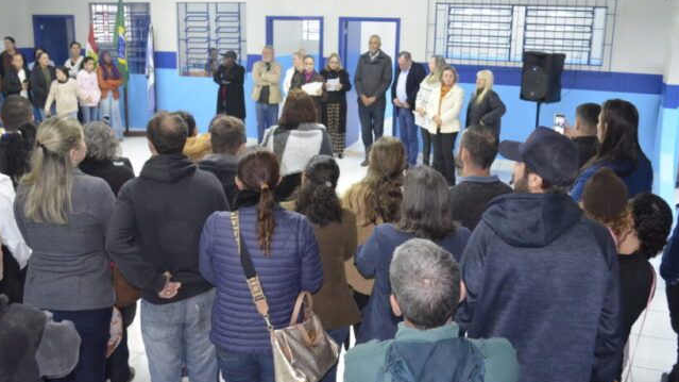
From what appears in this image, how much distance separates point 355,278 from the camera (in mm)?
3149

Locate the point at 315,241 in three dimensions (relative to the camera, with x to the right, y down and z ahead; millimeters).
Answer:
(-97, 197, 2632)

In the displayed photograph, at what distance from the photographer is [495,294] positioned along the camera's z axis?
7.17 feet

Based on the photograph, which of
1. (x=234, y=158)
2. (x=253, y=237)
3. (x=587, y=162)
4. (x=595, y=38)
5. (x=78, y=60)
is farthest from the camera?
(x=78, y=60)

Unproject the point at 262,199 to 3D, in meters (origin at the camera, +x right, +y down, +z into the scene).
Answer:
(-0.29, 0.03, 2.55)

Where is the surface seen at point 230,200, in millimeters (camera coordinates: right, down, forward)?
(-609, 53, 3690)

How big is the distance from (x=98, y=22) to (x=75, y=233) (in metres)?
10.8

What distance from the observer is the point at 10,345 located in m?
1.86

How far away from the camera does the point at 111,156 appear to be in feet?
11.3

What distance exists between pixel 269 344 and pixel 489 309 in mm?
895

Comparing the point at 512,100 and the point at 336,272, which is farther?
the point at 512,100

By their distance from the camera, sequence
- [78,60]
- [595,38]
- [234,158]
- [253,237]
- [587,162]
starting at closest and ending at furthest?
[253,237] < [234,158] < [587,162] < [595,38] < [78,60]

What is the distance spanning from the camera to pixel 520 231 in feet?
6.93

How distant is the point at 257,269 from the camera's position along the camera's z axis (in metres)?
2.55

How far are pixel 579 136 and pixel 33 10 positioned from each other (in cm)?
1167

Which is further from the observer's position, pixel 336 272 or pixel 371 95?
pixel 371 95

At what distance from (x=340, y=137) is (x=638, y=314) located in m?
7.37

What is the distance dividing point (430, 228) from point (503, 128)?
7662 millimetres

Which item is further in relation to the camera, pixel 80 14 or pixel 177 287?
pixel 80 14

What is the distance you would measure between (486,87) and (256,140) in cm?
474

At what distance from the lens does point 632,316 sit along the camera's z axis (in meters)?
2.76

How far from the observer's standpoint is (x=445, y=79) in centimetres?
815

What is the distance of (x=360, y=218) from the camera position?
123 inches
